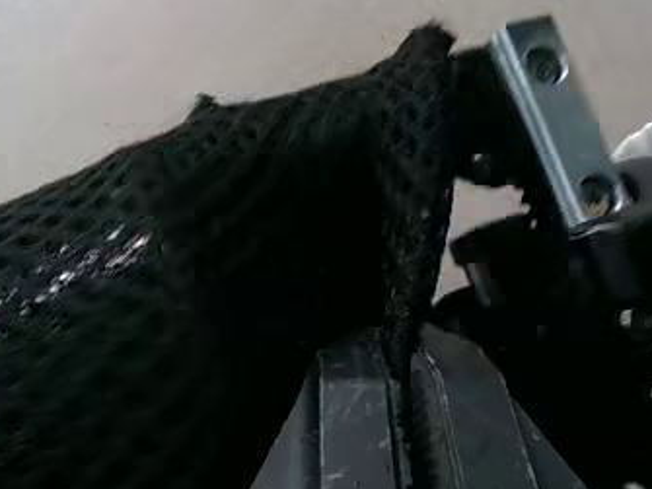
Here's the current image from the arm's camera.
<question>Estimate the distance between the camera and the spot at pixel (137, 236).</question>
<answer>About 9.5 cm</answer>
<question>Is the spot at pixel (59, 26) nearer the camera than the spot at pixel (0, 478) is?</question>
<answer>No</answer>
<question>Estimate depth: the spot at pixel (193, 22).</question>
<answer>About 21.5 cm</answer>
